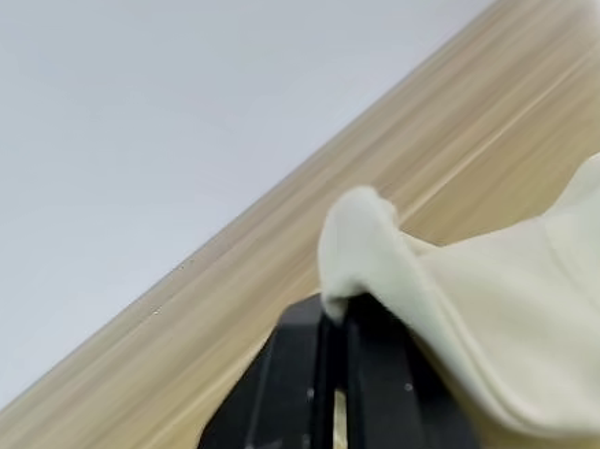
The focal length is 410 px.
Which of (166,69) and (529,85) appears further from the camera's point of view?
(166,69)

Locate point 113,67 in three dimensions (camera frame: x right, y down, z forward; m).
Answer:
(-0.225, -0.189, 0.541)

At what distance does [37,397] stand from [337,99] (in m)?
0.581

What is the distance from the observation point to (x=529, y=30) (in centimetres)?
51.7

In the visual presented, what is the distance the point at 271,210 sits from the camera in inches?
23.20

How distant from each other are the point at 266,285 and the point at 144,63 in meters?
0.336

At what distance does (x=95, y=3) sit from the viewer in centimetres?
52.5

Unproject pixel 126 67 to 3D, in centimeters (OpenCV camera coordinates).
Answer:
(-21.1, -19.1, 54.5)

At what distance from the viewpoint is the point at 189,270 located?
57.4cm

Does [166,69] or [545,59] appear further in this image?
[166,69]

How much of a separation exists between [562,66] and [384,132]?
21.8cm

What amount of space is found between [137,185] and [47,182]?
101 mm

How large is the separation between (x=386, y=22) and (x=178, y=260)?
47.1 centimetres

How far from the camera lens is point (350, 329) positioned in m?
0.070

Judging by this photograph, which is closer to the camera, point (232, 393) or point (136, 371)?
point (232, 393)

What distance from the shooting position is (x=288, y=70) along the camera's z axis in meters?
0.611

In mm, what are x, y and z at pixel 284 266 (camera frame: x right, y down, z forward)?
(-16, 43, 420)

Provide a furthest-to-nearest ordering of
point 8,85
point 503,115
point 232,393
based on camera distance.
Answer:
point 8,85, point 503,115, point 232,393

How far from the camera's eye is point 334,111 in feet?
2.109

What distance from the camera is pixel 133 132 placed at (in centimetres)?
56.0

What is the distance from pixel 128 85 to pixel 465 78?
1.386 ft

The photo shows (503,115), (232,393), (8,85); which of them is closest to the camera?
(232,393)

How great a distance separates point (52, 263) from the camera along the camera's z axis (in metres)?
0.562
